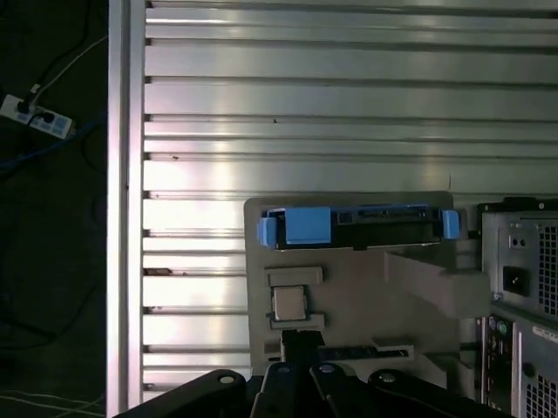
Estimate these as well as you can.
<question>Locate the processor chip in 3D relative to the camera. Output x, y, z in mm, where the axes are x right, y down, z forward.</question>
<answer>(11, 89, 342)</answer>
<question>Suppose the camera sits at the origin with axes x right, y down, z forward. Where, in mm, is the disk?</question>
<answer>(48, 7, 205)</answer>
